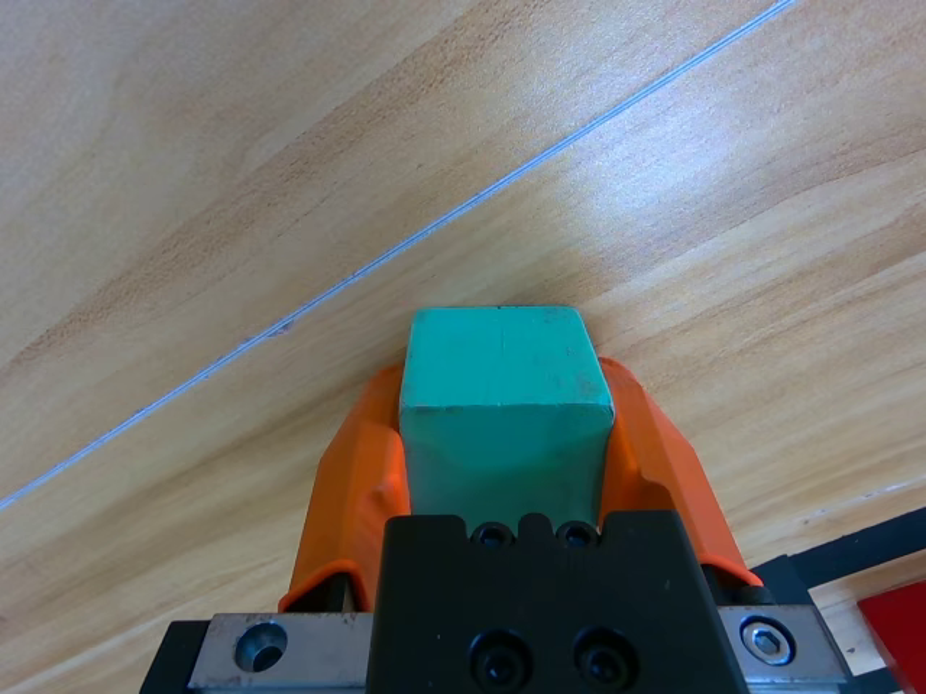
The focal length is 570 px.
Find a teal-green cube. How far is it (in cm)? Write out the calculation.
Location: (499, 392)
Edge pixels: (400, 419), (612, 419)
Size in pixels = 612 - 400 = 212 px
True size ≈ 4.0 cm
Depth = focal length * true size / size in pixels = 570 * 4.0 / 212 = 10.8 cm
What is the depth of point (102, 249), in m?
0.133
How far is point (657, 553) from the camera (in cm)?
7.2
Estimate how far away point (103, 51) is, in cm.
11.2
